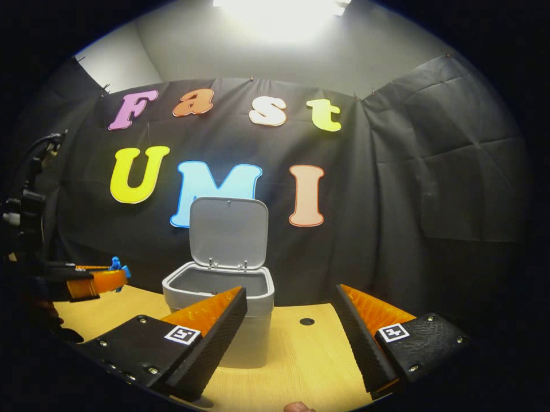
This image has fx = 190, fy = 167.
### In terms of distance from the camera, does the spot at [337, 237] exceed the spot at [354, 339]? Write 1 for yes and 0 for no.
1

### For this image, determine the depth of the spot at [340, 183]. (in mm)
826

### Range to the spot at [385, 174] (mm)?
799

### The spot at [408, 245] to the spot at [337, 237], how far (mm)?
346

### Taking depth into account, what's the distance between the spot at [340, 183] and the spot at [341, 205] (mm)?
124

